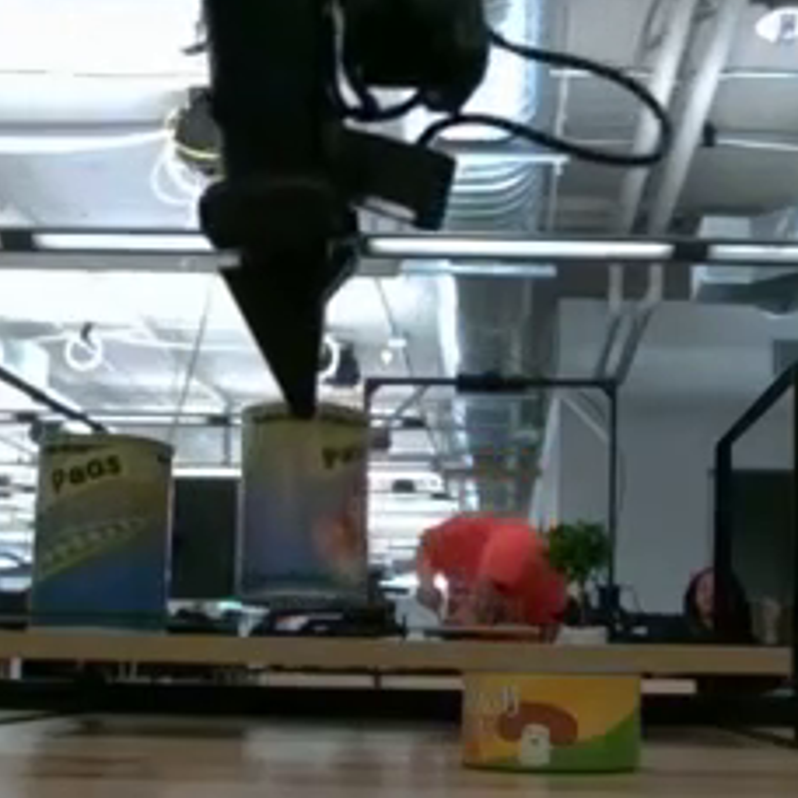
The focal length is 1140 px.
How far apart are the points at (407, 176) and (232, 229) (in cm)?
10.6
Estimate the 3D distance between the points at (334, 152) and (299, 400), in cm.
11.8
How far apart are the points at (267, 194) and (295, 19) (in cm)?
11.3
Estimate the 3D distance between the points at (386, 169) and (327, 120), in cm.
3.4
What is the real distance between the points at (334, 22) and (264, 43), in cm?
6.1
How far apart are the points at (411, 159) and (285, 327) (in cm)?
9.8
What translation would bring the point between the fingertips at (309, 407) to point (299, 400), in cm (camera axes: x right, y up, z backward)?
-0.4, 0.3, 0.6
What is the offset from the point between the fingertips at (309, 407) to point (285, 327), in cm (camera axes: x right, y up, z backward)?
-0.8, 3.6, 2.0
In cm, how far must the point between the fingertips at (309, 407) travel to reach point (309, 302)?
5.2
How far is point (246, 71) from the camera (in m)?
0.518
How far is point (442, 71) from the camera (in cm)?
56.4
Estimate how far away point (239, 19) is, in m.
0.515
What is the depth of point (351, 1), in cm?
53.9
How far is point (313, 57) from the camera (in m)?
0.526
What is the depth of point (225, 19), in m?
0.517
